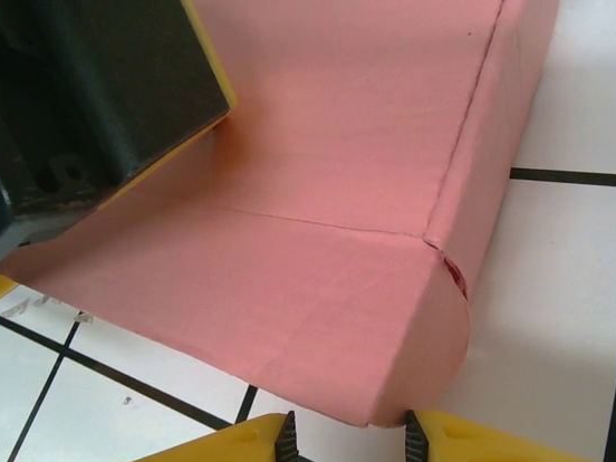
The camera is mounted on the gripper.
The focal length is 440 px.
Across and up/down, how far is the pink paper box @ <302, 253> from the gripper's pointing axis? Go 1.1 cm left and 3.2 cm up.
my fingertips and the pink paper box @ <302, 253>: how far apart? The gap is 4.1 cm.
